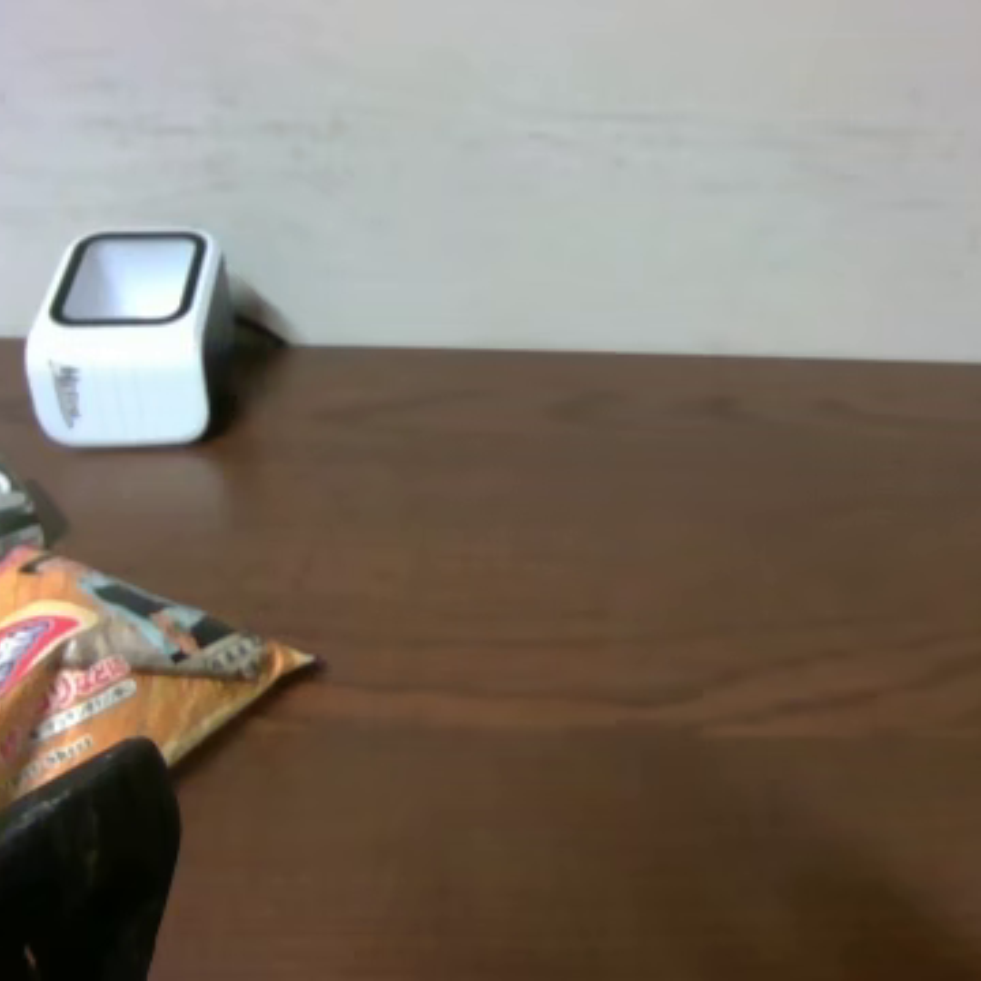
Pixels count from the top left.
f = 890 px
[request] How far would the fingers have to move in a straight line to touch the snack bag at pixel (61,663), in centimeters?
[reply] Approximately 25.5 centimeters.
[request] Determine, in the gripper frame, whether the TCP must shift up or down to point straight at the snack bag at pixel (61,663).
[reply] Down.
